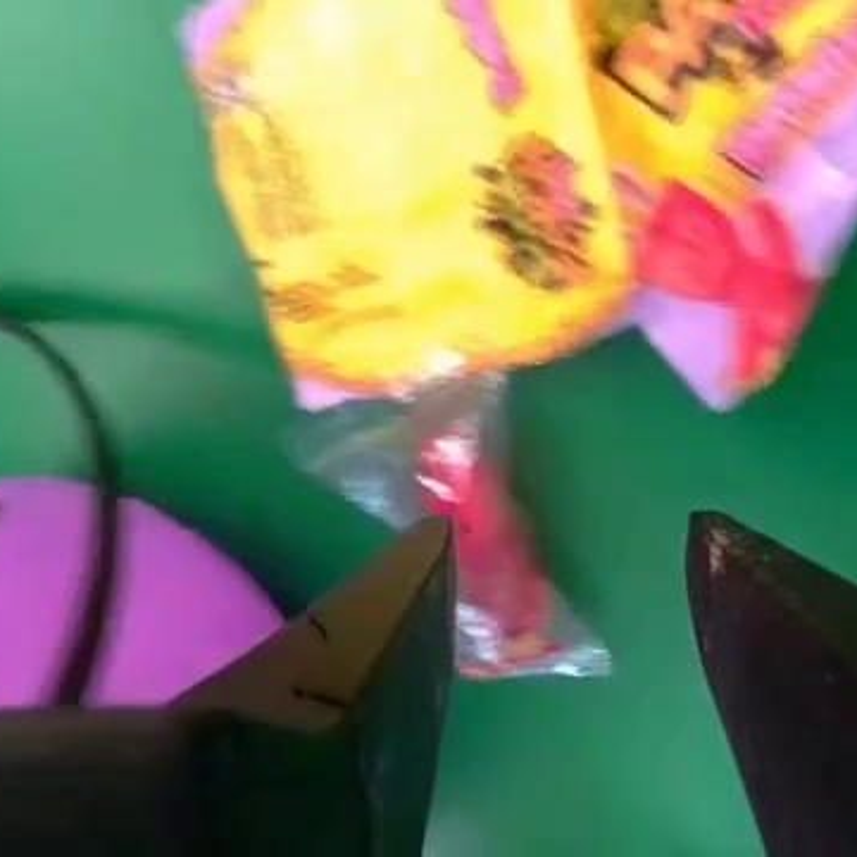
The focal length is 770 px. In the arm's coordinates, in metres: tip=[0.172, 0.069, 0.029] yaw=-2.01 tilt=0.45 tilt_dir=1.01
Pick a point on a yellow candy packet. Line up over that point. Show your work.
Yellow candy packet: at (410, 151)
Going straight down, the gripper lands at: (634, 479)
Gap right in the image ≈ -0.036 m
Gap up in the image ≈ 0.056 m
Image right, in the arm's axes = (cos(yaw), sin(yaw)) = (cos(-2.01), sin(-2.01)) = (-0.425, -0.905)
Image up, in the arm's axes = (-sin(yaw), cos(yaw)) = (0.905, -0.425)
Move = gap right × image right + gap up × image up = -0.036 × (-0.425, -0.905) + 0.056 × (0.905, -0.425) = (0.066, 0.009) m
Goal = tip + move = (0.172, 0.069) + (0.066, 0.009) = (0.238, 0.078) m
Length of the move = √(0.066² + 0.009²) = 0.067 m
Lined up before moving (within 0.02 m)? 0.067 ≥ 0.02, so no
